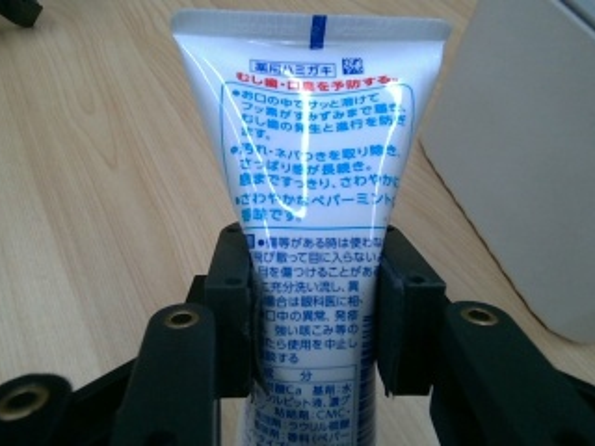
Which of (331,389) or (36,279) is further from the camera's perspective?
(36,279)

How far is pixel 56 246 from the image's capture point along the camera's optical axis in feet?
0.66

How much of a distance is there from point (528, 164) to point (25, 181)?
25.3cm

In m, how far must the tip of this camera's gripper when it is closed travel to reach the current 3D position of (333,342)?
0.04

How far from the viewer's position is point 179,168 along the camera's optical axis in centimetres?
23.1

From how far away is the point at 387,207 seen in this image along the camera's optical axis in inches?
3.23

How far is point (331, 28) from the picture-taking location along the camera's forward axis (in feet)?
0.26

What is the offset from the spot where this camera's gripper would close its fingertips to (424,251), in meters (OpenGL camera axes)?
(0.064, -0.009, -0.103)

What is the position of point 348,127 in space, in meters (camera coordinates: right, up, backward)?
(0.010, 0.019, -0.080)

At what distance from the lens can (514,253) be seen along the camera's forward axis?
19.9cm

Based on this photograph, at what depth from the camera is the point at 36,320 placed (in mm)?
181

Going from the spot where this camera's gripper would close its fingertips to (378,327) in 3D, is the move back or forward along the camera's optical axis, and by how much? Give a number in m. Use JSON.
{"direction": "back", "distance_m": 0.028}

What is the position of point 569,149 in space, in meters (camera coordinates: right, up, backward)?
(0.099, 0.027, -0.152)

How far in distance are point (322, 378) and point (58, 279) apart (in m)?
0.17

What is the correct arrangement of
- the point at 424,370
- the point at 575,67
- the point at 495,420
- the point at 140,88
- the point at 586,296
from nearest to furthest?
the point at 495,420 < the point at 424,370 < the point at 575,67 < the point at 586,296 < the point at 140,88

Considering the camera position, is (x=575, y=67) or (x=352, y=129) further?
(x=575, y=67)

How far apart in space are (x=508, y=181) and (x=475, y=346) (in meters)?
0.14

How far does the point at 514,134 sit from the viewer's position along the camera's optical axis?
172 millimetres

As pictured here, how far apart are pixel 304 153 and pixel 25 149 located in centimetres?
22.4

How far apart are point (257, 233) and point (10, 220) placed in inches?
7.53

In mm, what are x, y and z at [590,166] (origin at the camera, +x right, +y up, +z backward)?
(103, 20, -147)

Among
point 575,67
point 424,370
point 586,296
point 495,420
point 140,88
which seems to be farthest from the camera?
point 140,88

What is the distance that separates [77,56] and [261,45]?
0.26 metres

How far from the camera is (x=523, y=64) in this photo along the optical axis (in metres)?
0.15

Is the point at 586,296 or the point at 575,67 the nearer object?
the point at 575,67

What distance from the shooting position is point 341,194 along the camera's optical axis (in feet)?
0.26

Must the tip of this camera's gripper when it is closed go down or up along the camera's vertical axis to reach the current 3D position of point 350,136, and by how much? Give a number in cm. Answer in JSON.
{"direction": "up", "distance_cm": 2.3}
